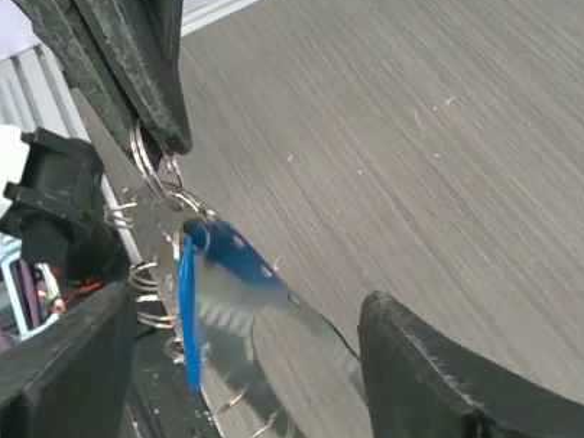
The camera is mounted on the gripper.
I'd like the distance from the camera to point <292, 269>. The range from the camera to point <292, 269> is 21.7 in.
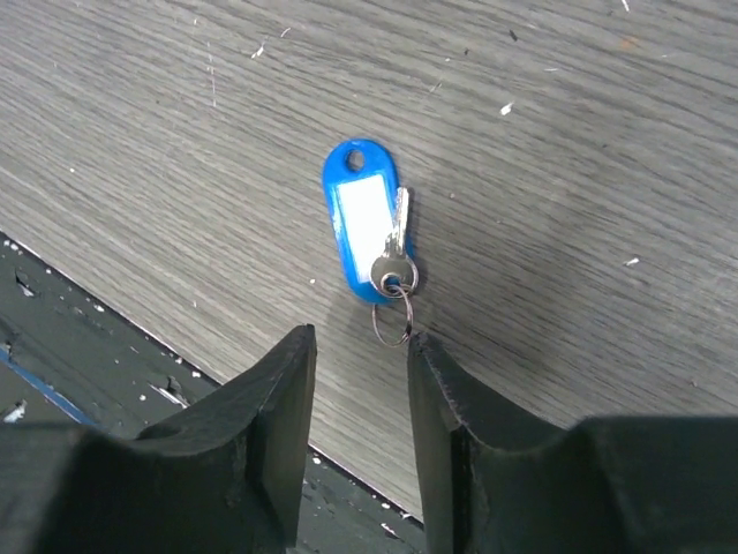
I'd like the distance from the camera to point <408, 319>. The range from the camera to point <408, 319> is 5.9 in.
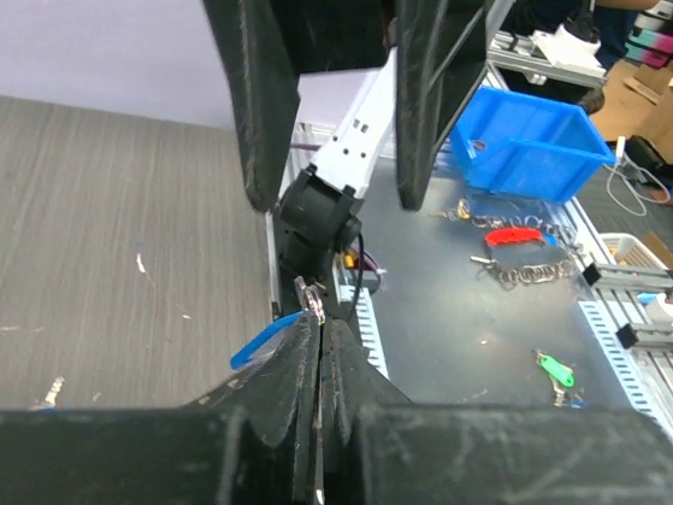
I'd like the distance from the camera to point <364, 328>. The range from the camera to point <364, 328> is 24.8 in.
